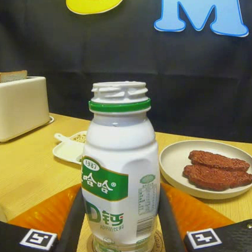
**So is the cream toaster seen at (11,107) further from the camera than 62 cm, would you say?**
No

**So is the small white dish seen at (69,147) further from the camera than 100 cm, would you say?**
No

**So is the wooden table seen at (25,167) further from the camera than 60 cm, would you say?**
No

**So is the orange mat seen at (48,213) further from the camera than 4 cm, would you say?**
Yes

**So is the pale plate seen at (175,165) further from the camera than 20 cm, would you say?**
Yes

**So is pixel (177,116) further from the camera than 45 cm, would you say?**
Yes

